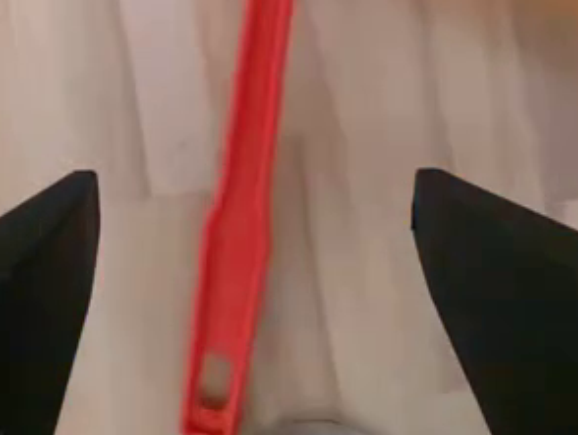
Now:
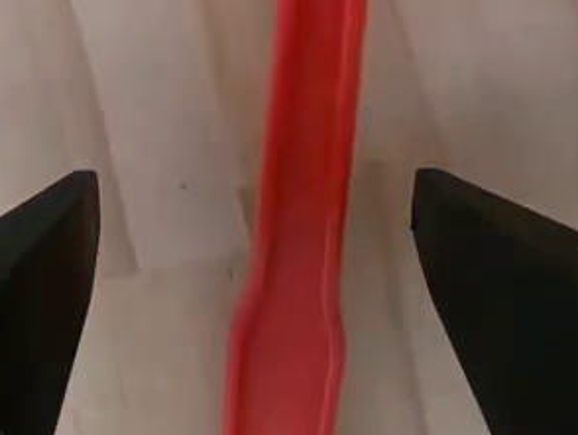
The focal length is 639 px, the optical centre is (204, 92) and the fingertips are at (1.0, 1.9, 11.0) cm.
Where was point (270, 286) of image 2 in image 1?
[227, 201]
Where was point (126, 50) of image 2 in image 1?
[155, 58]
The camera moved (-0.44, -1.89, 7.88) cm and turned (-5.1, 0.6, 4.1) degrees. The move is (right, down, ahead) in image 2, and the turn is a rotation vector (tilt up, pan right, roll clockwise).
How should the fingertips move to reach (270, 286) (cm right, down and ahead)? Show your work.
Match in image 1: (227, 201)
Lens distortion: small
With the camera's turn undone = (227, 201) rotated by (5.1, -0.6, -4.1) degrees = (226, 142)
Shift in y = 142 − 286 = -144 px
Pixels from centre = 142 − 92 = 50 px
Depth = (focal length × move down − pixels from centre × move ahead) / shift = (639 × (-1.89) − 50 × 7.88) / (-144) = (-1207.71 − 394) / (-144) = -1601.71 / (-144) = 11.1 cm
Right of the camera = (x − centre x) × depth / focal length = (270 − 204) × 11.1 / 639 = 1.1 cm
Down from the camera = (y − centre y) × depth / focal length = (286 − 92) × 11.1 / 639 = 3.4 cm
Offset = (right, down, depth) − fingertips = (1.1, 3.4, 11.1) − (1.0, 1.9, 11.0) = (0.1, 1.5, 0.1) cm
Between the fingers? maybe
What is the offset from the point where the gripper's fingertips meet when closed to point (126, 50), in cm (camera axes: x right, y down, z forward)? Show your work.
Match in image 1: (155, 58)
Lens distortion: small
With the camera's turn undone = (155, 58) rotated by (5.1, -0.6, -4.1) degrees = (143, 4)
Shift in y = 4 − 50 = -46 px
Pixels from centre = 4 − 92 = -88 px
Depth = (focal length × move down − pixels from centre × move ahead) / shift = (639 × (-1.89) − (-88) × 7.88) / (-46) = (-1207.71 − (-693.44)) / (-46) = -514.27 / (-46) = 11.2 cm
Right of the camera = (x − centre x) × depth / focal length = (126 − 204) × 11.2 / 639 = -1.4 cm
Down from the camera = (y − centre y) × depth / focal length = (50 − 92) × 11.2 / 639 = -0.7 cm
Offset = (right, down, depth) − fingertips = (-1.4, -0.7, 11.2) − (1.0, 1.9, 11.0) = (-2.4, -2.6, 0.2) cm
Between the fingers? no
